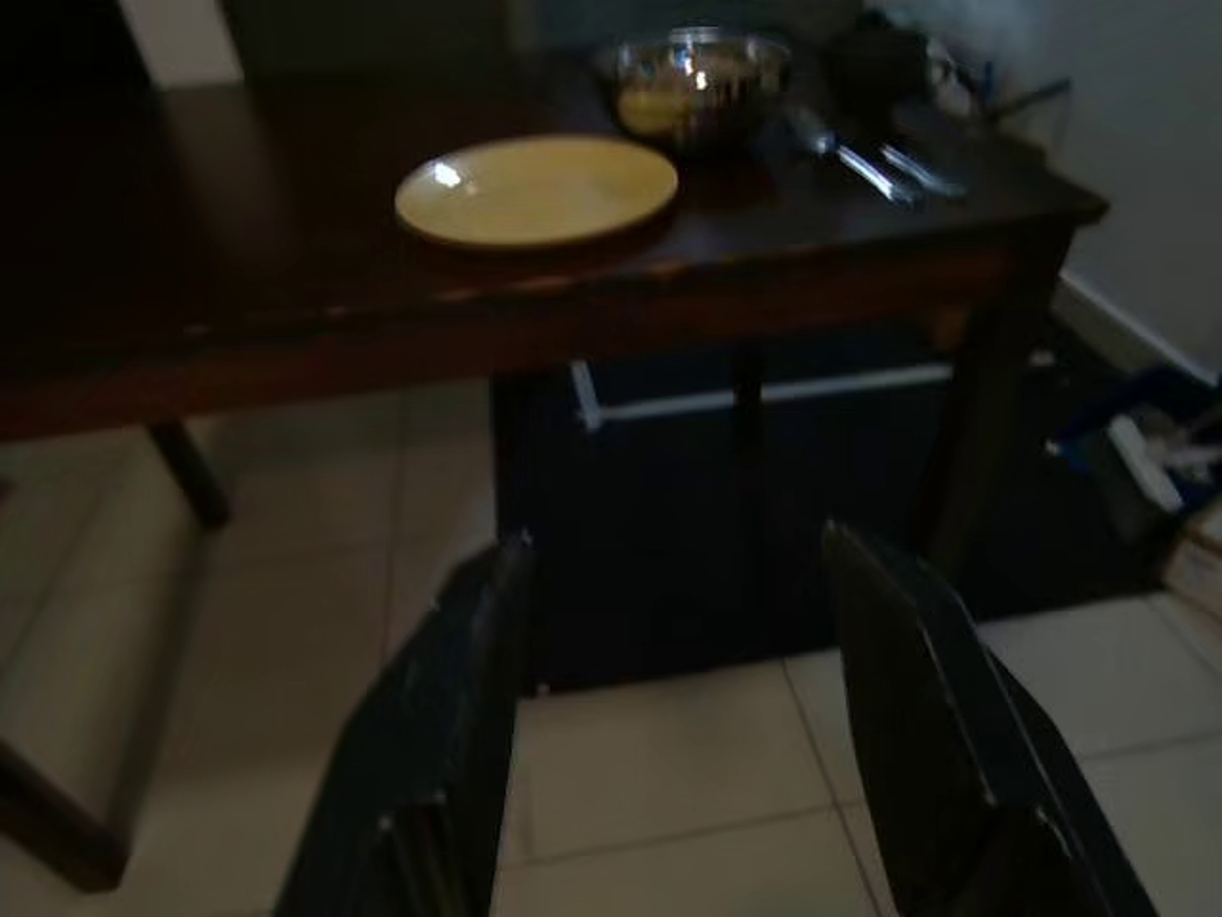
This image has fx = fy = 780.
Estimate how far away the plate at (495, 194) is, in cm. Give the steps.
Real size: about 21.3 cm
Edge pixels: (395, 205), (677, 177)
Size in the image = sqrt((677 - 395)^2 + (205 - 177)^2) = 283 px
Depth = focal length * real size / size in the image = 780 * 21.3 / 283 = 58.7 cm
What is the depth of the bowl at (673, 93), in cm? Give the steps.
Real size: about 14.8 cm
Edge pixels: (609, 105), (789, 72)
Size in the image = sqrt((789 - 609)^2 + (105 - 72)^2) = 183 px
Depth = focal length * real size / size in the image = 780 * 14.8 / 183 = 63.1 cm
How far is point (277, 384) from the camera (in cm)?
51.6
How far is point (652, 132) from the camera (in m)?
0.636
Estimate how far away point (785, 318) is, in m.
0.551
